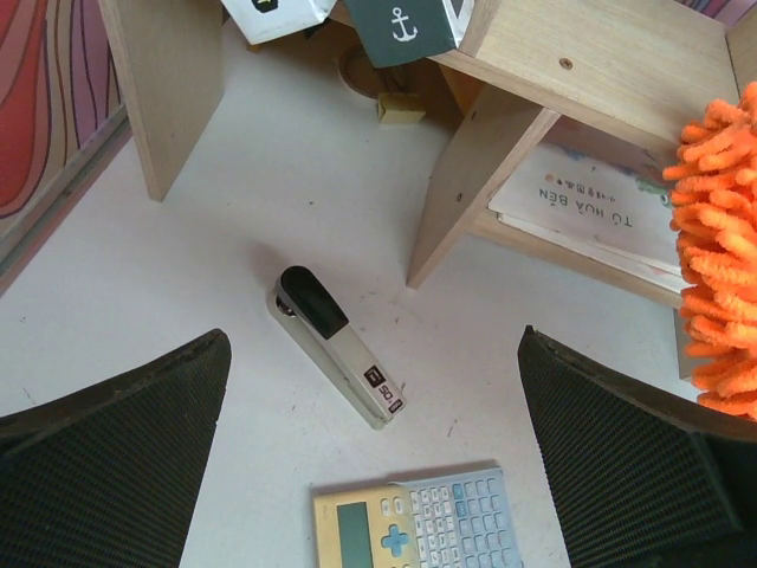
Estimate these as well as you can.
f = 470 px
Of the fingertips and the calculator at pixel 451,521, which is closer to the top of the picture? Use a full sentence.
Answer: The fingertips are closer to the top edge than the calculator at pixel 451,521.
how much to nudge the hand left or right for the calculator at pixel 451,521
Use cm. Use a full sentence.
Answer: Taken left-right from the claw, the calculator at pixel 451,521 is located 5.8 centimeters right.
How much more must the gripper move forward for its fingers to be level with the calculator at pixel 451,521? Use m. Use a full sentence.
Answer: In the gripper's forward direction, the gap from the tips to the calculator at pixel 451,521 measures 0.006 meters.
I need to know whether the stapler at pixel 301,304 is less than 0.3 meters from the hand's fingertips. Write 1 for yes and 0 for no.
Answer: 1
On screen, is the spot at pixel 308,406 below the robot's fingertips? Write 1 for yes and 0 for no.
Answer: 1.
